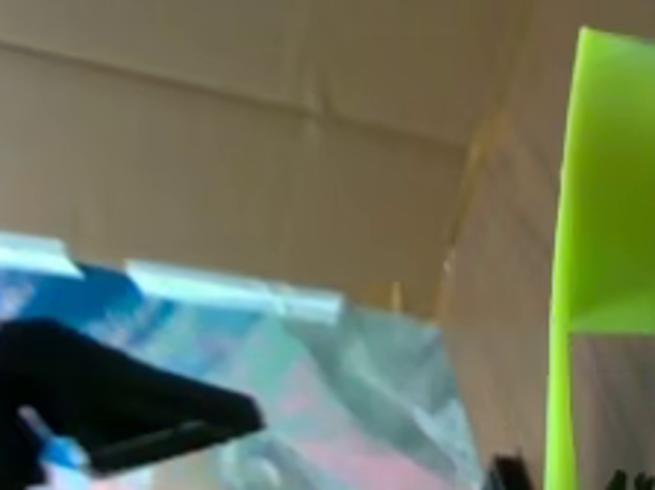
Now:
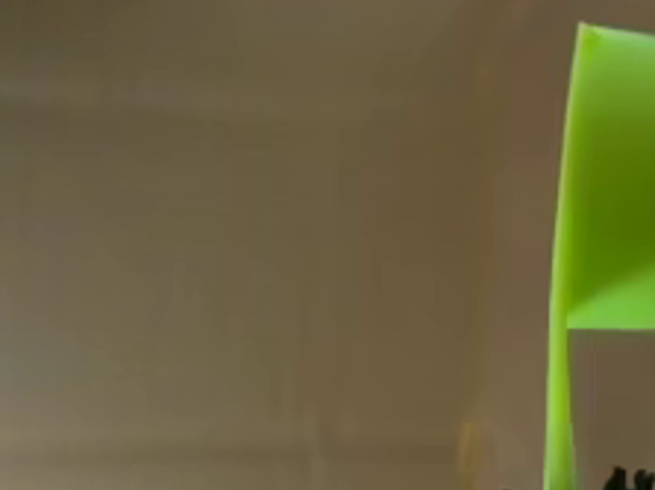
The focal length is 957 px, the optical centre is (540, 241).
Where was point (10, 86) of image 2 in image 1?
out of view
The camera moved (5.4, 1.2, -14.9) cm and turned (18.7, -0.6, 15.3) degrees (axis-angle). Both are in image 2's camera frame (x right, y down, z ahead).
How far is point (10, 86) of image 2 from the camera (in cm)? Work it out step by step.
In image 1: out of view, so can't triangulate
Depth ≈ 98.9 cm
